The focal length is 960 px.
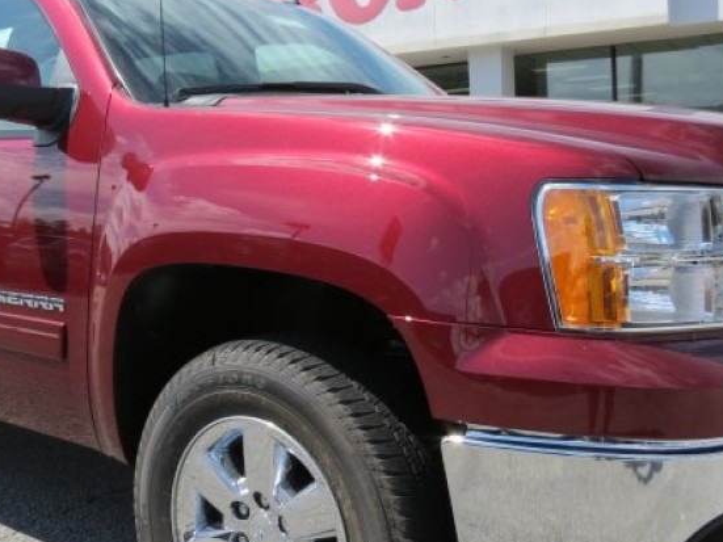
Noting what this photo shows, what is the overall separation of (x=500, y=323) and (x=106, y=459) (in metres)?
2.82

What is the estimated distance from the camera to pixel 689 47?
53.6 feet

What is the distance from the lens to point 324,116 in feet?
7.02

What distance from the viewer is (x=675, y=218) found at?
1830 millimetres

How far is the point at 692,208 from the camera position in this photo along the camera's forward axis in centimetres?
184

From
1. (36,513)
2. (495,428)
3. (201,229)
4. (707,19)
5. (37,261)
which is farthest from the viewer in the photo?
(707,19)

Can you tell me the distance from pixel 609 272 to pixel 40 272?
160 centimetres

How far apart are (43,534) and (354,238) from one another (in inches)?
78.4

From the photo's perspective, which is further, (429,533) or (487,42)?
(487,42)

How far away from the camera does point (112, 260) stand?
7.96 ft

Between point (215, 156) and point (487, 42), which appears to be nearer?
point (215, 156)

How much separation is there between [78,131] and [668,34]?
14.8 meters

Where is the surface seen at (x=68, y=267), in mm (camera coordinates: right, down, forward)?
(-801, -10, 2560)

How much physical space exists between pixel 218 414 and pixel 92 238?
0.64 metres

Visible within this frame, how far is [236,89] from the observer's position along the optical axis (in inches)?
108

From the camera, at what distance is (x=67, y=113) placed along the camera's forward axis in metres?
2.60

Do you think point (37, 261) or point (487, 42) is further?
point (487, 42)

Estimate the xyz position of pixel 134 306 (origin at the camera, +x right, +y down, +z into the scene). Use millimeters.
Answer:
(-596, 93, 2471)

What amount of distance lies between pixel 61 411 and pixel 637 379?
167 centimetres

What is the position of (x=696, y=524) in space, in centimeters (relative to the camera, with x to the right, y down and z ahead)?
(58, 44, 176)

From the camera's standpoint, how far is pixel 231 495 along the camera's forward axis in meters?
2.20

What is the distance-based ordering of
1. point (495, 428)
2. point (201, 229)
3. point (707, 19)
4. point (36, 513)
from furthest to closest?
point (707, 19) → point (36, 513) → point (201, 229) → point (495, 428)

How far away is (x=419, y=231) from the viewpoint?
73.7 inches
